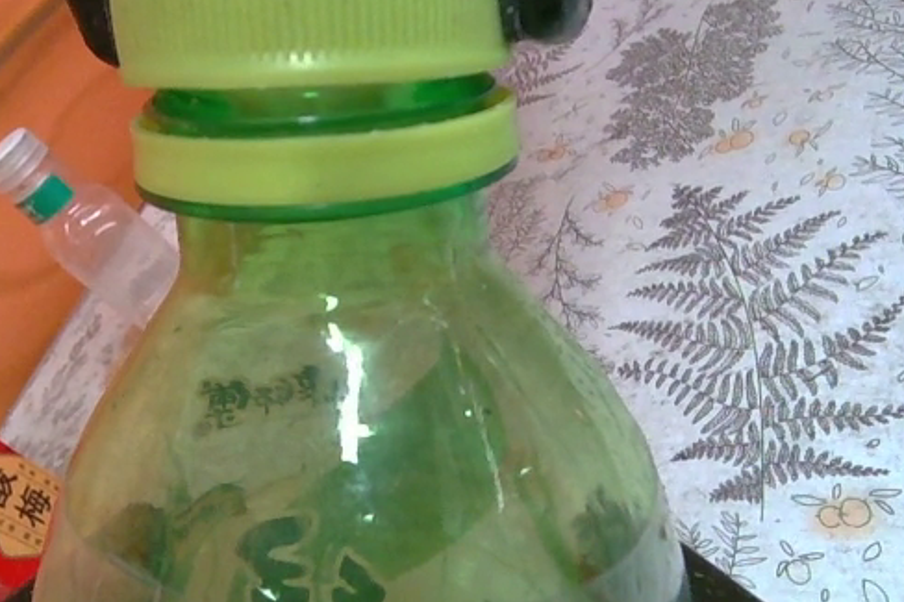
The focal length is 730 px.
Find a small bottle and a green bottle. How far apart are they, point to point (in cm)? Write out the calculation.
Small bottle: at (95, 234), depth ≈ 46.1 cm
Green bottle: at (364, 508), depth ≈ 5.1 cm
Gap across the image ≈ 17.8 cm
Depth gap = 46.1 - 5.1 = 41.0 cm
Total distance = sqrt(gap across the image^2 + depth gap^2) = sqrt(17.8^2 + 41.0^2) = 44.7 cm
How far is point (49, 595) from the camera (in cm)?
6.5
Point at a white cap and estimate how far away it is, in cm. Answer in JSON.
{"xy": [10, 165], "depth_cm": 43.0}
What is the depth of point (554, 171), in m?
0.389
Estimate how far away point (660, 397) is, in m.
0.267
